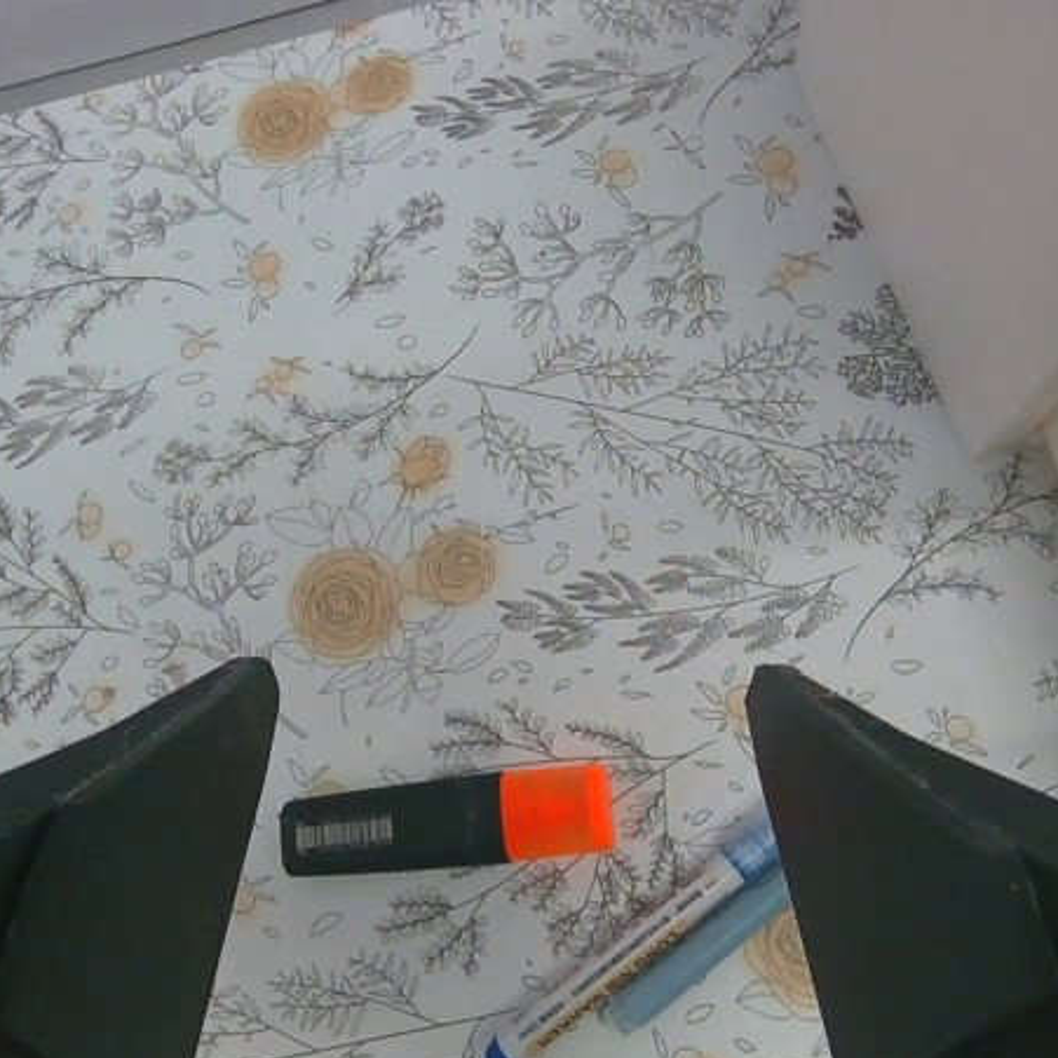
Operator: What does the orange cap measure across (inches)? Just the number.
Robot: 1.3
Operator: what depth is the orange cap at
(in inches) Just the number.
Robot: 10.8
